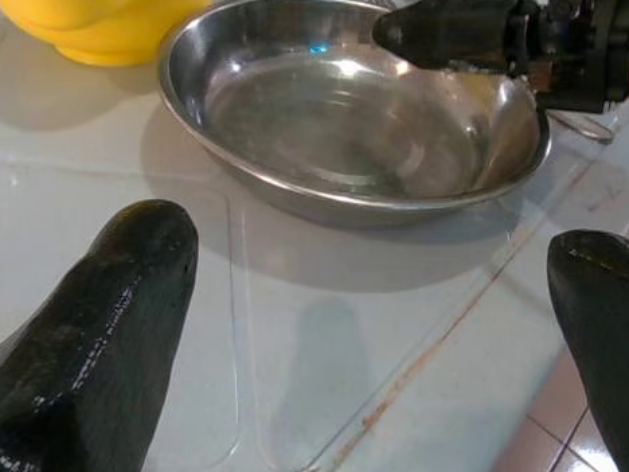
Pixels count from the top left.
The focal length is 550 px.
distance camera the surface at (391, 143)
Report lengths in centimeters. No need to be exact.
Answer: 24 centimeters, roughly.
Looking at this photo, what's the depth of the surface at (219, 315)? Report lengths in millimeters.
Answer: That's 172 millimeters.
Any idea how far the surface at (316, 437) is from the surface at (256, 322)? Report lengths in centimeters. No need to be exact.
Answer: It comes to 4 centimeters.
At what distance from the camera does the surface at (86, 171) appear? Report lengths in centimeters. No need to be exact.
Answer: I'd estimate 21 centimeters.
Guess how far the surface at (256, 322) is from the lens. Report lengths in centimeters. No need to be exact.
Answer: Depth: 17 centimeters.
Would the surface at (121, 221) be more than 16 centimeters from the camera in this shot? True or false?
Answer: false
